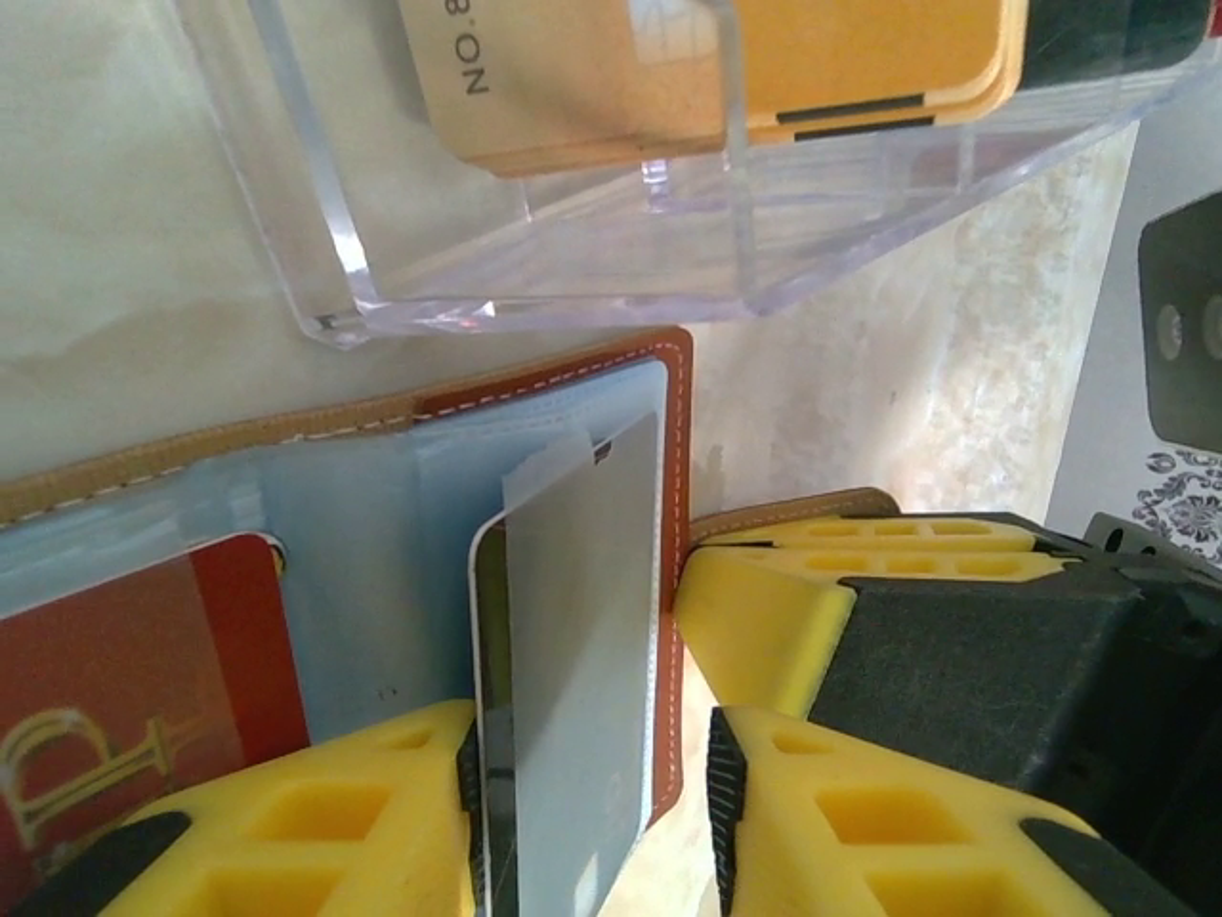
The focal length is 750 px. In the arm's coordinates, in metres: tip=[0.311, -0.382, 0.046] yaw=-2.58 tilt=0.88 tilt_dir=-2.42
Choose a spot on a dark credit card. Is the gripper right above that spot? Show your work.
Dark credit card: at (495, 660)
Where the gripper would land: (534, 699)
Error right in the picture ~ -0.007 m
Error up in the picture ~ 0.009 m
Picture right, in the arm's axes = (cos(yaw), sin(yaw)) = (cos(-2.58), sin(-2.58)) = (-0.846, -0.533)
Picture up, in the arm's axes = (-sin(yaw), cos(yaw)) = (0.533, -0.846)
Move = error right * picture right + error up * picture up = -0.007 * (-0.846, -0.533) + 0.009 * (0.533, -0.846) = (0.011, -0.004) m
Target = tip + move = (0.311, -0.382) + (0.011, -0.004) = (0.322, -0.386) m
Length of the move = sqrt(0.011**2 + (-0.004)**2) = 0.012 m
Lined up (within 0.02 m)? 0.012 < 0.02, so yes
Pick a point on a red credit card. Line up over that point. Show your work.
Red credit card: at (136, 669)
Where the gripper would land: (534, 699)
Error right in the picture ~ -0.044 m
Error up in the picture ~ 0.023 m
Picture right, in the arm's axes = (cos(yaw), sin(yaw)) = (cos(-2.58), sin(-2.58)) = (-0.846, -0.533)
Picture up, in the arm's axes = (-sin(yaw), cos(yaw)) = (0.533, -0.846)
Move = error right * picture right + error up * picture up = -0.044 * (-0.846, -0.533) + 0.023 * (0.533, -0.846) = (0.049, 0.004) m
Target = tip + move = (0.311, -0.382) + (0.049, 0.004) = (0.360, -0.378) m
Length of the move = sqrt(0.049**2 + 0.004**2) = 0.049 m
Lined up before moving (within 0.02 m)? 0.049 >= 0.02, so no
